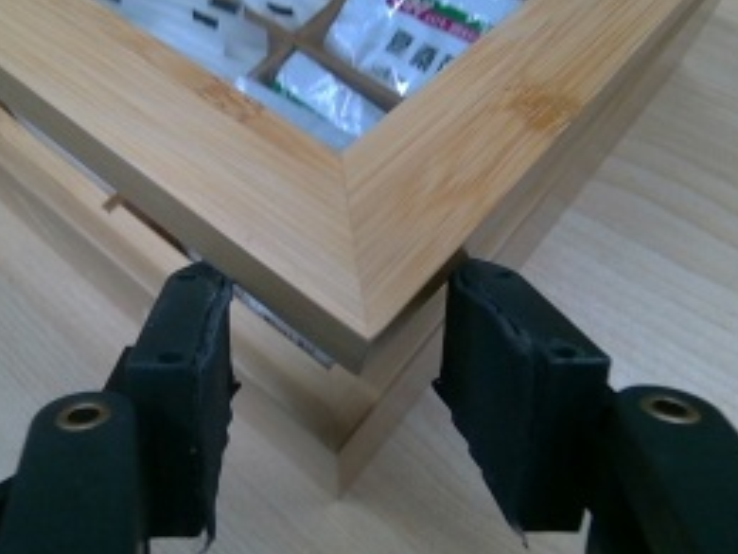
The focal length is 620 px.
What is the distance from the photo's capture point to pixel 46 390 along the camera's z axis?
197 mm

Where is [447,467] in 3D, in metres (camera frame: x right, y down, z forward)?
(0.023, 0.058, 0.194)

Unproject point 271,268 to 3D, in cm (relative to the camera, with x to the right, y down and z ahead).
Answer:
(-1.4, -0.1, 8.6)

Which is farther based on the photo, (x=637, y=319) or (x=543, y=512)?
(x=637, y=319)

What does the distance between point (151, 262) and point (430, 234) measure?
0.206ft

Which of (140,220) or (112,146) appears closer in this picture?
(112,146)

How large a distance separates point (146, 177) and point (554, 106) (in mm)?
72

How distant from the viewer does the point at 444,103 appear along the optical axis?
0.364ft

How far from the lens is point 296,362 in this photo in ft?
0.392

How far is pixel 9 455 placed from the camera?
187mm

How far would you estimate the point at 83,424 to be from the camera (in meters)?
0.066

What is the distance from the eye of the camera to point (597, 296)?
22.3cm

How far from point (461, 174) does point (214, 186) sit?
0.039m

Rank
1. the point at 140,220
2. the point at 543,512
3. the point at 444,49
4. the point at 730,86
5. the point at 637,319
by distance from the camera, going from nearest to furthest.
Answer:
the point at 543,512, the point at 140,220, the point at 444,49, the point at 637,319, the point at 730,86

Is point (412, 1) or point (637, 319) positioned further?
point (637, 319)

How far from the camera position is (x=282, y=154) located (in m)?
0.097

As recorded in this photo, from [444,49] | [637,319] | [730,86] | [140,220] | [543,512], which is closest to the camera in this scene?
[543,512]

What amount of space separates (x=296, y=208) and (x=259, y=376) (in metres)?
0.037

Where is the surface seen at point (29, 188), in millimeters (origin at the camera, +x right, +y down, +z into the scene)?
(-89, -23, 151)

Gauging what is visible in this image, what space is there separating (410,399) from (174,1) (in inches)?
5.30

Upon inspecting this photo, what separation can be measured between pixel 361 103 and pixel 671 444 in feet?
0.399

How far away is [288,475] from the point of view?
0.190m

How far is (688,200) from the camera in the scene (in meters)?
0.243
